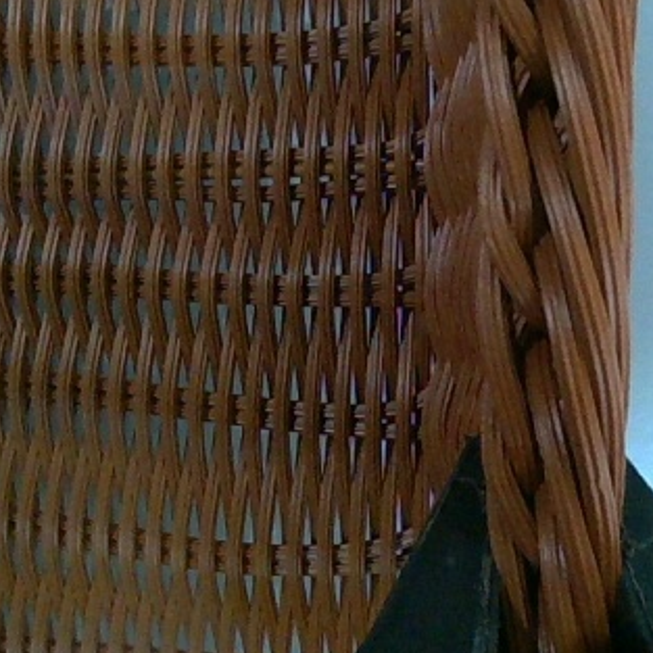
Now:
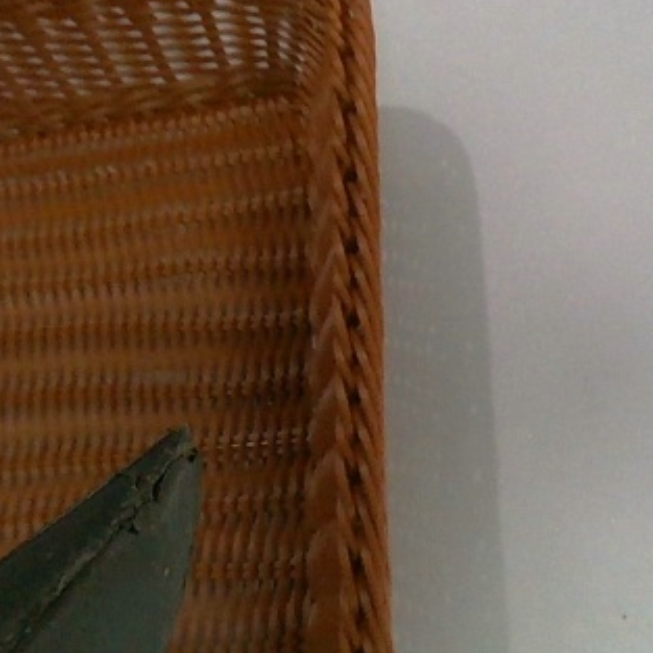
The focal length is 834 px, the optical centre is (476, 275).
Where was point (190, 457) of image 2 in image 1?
on the gripper
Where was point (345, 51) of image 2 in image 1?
out of view
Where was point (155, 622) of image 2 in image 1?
on the gripper
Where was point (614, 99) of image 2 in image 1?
out of view
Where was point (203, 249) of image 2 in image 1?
out of view
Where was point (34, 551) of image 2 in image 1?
on the gripper
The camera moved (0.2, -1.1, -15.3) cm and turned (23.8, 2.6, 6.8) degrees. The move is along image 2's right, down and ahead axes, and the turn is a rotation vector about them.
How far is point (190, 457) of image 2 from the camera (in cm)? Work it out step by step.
In image 1: it moves with the camera, so can't triangulate
Depth by eye ≈ 9.9 cm
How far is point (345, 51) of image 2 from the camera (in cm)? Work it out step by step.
In image 1: out of view, so can't triangulate
Depth by eye ≈ 26.1 cm
